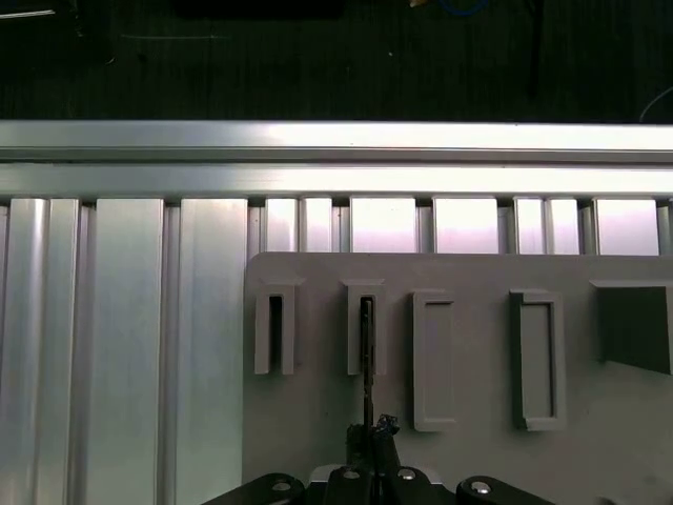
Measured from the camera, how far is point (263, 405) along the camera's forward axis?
18.3cm

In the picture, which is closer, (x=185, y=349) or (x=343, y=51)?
(x=185, y=349)

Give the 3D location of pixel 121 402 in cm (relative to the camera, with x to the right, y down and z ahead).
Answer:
(-9.6, 6.5, 18.6)

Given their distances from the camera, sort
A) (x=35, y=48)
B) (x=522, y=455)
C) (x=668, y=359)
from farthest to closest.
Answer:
(x=35, y=48) → (x=522, y=455) → (x=668, y=359)

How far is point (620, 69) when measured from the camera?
104.1 centimetres

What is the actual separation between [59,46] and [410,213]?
113.1 centimetres

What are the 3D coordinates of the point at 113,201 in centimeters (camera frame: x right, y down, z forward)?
(-10.2, -2.6, 19.1)

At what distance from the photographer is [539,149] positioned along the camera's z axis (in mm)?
199

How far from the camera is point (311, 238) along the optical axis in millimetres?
194

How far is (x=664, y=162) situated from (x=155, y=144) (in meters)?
0.246

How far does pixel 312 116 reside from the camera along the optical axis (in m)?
0.977

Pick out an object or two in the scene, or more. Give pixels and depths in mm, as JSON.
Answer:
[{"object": "grey holder block", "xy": [472, 462], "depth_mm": 184}, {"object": "ram", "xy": [368, 352], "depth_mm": 167}]

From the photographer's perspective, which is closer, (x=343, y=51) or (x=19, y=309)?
(x=19, y=309)

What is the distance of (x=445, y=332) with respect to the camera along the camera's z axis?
0.178m

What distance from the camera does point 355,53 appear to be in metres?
1.005

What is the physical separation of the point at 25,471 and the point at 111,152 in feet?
0.487

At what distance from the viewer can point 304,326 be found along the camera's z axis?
0.185 metres

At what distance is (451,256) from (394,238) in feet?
0.088
